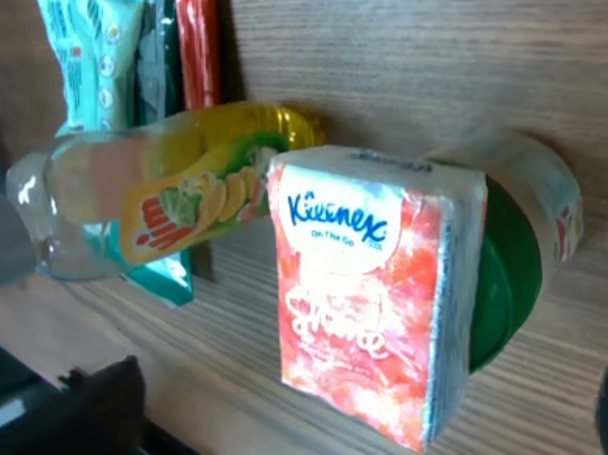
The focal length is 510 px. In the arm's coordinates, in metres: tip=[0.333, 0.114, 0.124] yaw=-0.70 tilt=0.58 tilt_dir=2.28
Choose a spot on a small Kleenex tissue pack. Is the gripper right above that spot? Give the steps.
Small Kleenex tissue pack: pixel (378, 214)
Spot straight below the gripper: (442, 313)
Error right in the image ≈ -0.017 m
Error up in the image ≈ 0.021 m
Image right, in the arm's axes = (cos(yaw), sin(yaw)) = (cos(-0.70), sin(-0.70)) = (0.765, -0.644)
Image up, in the arm's axes = (-sin(yaw), cos(yaw)) = (0.644, 0.765)
Move = error right × image right + error up × image up = -0.017 × (0.765, -0.644) + 0.021 × (0.644, 0.765) = (0.001, 0.027) m
Goal = tip + move = (0.333, 0.114) + (0.001, 0.027) = (0.334, 0.141) m
Distance to move = √(0.001² + 0.027²) = 0.027 m
Lined up (within 0.02 m)? 0.027 ≥ 0.02, so no
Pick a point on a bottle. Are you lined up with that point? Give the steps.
Bottle: pixel (114, 198)
Spot straight below the gripper: (442, 313)
Error right in the image ≈ -0.131 m
Error up in the image ≈ 0.003 m
Image right, in the arm's axes = (cos(yaw), sin(yaw)) = (cos(-0.70), sin(-0.70)) = (0.765, -0.644)
Image up, in the arm's axes = (-sin(yaw), cos(yaw)) = (0.644, 0.765)
Move = error right × image right + error up × image up = -0.131 × (0.765, -0.644) + 0.003 × (0.644, 0.765) = (-0.098, 0.087) m
Goal = tip + move = (0.333, 0.114) + (-0.098, 0.087) = (0.235, 0.201) m
Distance to move = √((-0.098)² + 0.087²) = 0.131 m
Lined up (within 0.02 m)? 0.131 ≥ 0.02, so no
